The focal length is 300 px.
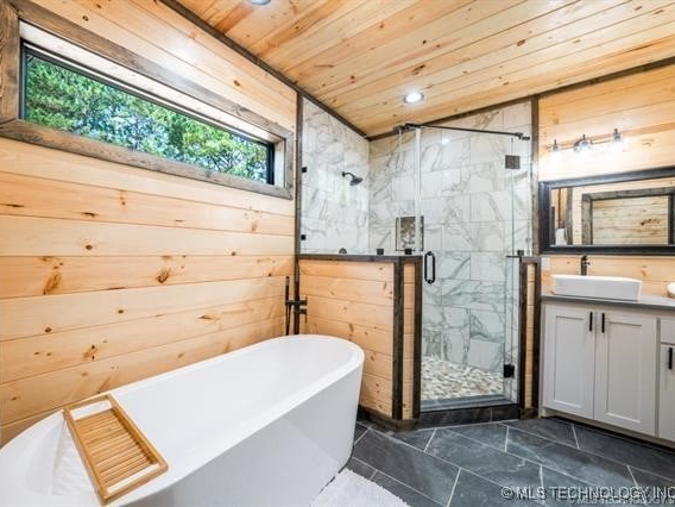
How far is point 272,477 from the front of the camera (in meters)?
1.17

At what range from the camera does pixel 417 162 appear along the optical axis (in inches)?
121

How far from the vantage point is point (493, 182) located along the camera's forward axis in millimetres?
2860

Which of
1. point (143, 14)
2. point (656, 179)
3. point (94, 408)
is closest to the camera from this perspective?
point (94, 408)

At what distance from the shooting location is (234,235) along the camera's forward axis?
2.06 metres

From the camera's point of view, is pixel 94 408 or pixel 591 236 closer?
pixel 94 408

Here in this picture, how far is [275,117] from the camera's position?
238 cm

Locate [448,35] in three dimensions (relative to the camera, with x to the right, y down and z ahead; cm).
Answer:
(74, -144, 197)

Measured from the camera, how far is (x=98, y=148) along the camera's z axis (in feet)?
4.69

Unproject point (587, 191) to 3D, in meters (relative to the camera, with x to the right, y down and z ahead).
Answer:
(2.10, -0.52, 2.50)

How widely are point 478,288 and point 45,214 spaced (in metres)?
3.14

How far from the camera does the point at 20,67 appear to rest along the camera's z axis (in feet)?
4.36

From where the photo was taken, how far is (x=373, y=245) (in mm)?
3621

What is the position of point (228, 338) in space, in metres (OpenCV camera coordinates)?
(-0.74, 0.58, 2.05)

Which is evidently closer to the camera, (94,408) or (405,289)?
(94,408)

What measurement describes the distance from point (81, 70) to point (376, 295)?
208 cm

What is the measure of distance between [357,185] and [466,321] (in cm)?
187

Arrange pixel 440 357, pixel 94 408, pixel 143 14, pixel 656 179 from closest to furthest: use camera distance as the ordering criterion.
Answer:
pixel 94 408 → pixel 143 14 → pixel 656 179 → pixel 440 357

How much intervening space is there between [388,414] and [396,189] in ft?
7.63

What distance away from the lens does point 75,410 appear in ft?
3.86

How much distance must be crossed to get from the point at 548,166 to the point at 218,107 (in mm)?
2759

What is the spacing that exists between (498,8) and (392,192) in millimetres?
1891

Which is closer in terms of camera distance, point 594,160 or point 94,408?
point 94,408
